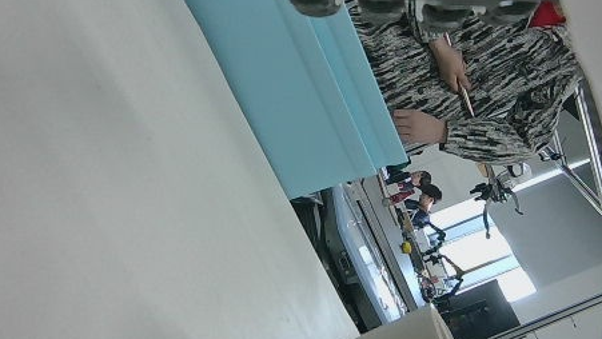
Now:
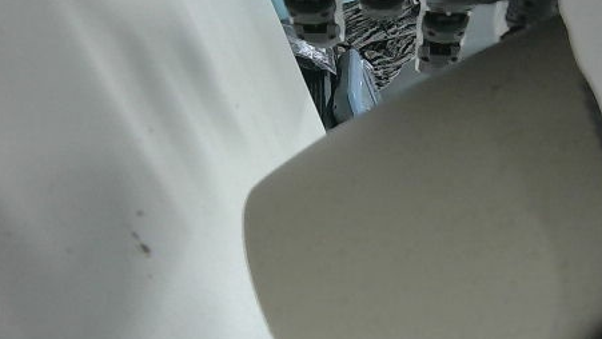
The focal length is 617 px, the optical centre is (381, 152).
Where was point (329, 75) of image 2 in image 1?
[316, 205]
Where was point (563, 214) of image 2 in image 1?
out of view
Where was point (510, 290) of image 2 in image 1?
out of view
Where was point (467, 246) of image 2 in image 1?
out of view
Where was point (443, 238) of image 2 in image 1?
out of view
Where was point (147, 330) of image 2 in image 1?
out of view
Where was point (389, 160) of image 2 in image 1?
out of view
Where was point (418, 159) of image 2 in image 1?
out of view
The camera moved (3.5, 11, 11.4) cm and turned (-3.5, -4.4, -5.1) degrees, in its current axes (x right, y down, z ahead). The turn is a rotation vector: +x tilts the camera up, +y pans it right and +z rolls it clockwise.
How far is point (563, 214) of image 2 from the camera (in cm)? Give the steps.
Match in image 1: out of view, so can't triangulate
Depth ≈ 10.0 cm
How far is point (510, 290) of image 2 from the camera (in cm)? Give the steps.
Match in image 1: out of view, so can't triangulate
Depth ≈ 10.5 cm
